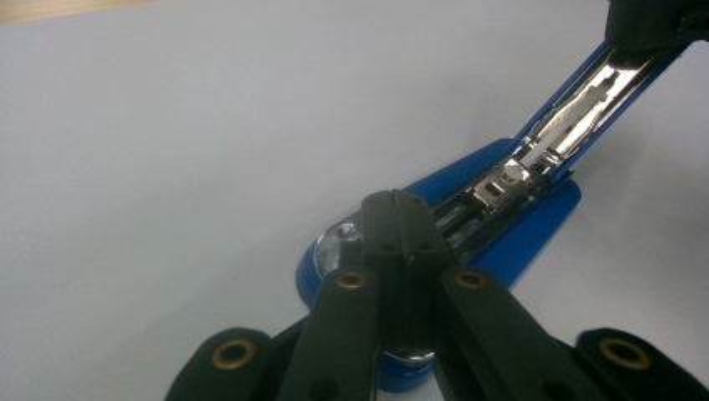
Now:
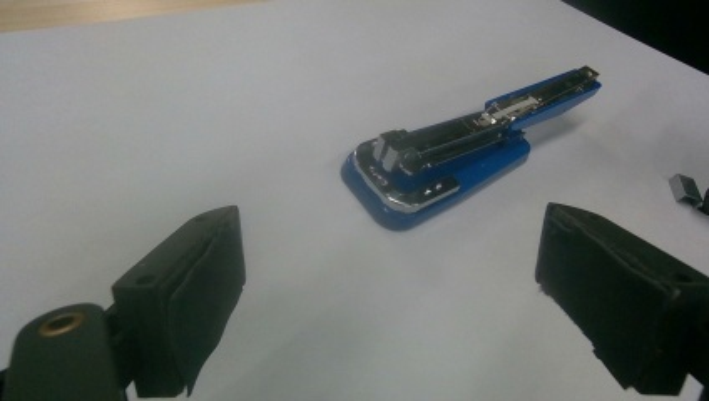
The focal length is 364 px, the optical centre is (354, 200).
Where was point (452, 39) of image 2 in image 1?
[438, 33]
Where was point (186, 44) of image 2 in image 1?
[45, 68]
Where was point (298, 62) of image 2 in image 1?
[226, 84]
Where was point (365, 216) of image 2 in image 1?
hidden
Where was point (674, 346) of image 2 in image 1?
on the gripper
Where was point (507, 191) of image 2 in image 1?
[559, 269]
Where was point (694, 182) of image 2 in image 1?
out of view
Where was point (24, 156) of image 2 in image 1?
out of view
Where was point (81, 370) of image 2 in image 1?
on the gripper
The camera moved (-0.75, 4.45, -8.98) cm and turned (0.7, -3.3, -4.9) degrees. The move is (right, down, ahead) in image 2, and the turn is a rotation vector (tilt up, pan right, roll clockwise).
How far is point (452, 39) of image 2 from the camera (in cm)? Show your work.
Same point in image 1: (438, 33)
Lens distortion: small
Corrected for the turn = (438, 33) rotated by (-0.7, 3.3, 4.9) degrees = (474, 44)
Shift in x = 474 - 452 = 22 px
Pixels from centre = 474 - 354 = 120 px
Depth = (focal length × move right - pixels from centre × move ahead) / shift = (364 × (-0.75) - 120 × (-8.98)) / 22 = (-273 - (-1077.6)) / 22 = 804.6 / 22 = 36.6 cm
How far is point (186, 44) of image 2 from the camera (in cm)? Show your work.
Same point in image 1: (45, 68)
Lens distortion: small
Corrected for the turn = (45, 68) rotated by (-0.7, 3.3, 4.9) degrees = (92, 55)
Shift in x = 92 - 186 = -94 px
Pixels from centre = 92 - 354 = -262 px
Depth = (focal length × move right - pixels from centre × move ahead) / shift = (364 × (-0.75) - (-262) × (-8.98)) / (-94) = (-273 - 2352.76) / (-94) = -2625.76 / (-94) = 27.9 cm
